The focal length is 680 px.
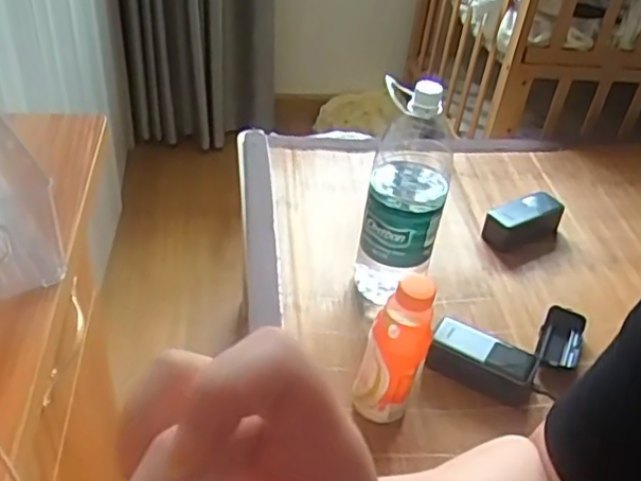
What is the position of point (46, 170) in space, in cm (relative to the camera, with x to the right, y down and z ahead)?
(-23.0, -5.9, 56.4)

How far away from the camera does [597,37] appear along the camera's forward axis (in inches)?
53.43

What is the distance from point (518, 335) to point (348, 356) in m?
0.25

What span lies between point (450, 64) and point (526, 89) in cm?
76.1

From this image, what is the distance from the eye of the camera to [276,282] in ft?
3.13

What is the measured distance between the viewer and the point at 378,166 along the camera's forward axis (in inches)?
34.74

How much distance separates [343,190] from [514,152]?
0.38 m

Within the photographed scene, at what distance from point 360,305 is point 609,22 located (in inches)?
31.60

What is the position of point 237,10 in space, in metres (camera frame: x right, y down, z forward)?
(-0.230, -0.642, 1.884)

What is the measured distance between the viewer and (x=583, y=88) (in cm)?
142.6

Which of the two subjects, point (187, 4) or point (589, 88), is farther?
point (187, 4)

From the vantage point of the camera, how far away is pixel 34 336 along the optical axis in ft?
1.38

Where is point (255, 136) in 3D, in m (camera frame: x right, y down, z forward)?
(-0.122, -0.197, 1.278)

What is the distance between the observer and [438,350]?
85.0cm

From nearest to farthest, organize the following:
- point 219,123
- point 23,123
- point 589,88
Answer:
point 23,123 → point 589,88 → point 219,123

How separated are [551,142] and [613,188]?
20.0 centimetres

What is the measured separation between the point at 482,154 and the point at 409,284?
0.66 m

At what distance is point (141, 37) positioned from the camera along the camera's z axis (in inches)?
71.79

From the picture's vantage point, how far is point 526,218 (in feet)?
3.49

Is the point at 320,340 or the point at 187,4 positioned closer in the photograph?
the point at 320,340

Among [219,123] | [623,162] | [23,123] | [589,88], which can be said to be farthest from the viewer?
[219,123]

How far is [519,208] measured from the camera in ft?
3.54

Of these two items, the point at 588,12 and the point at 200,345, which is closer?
the point at 588,12
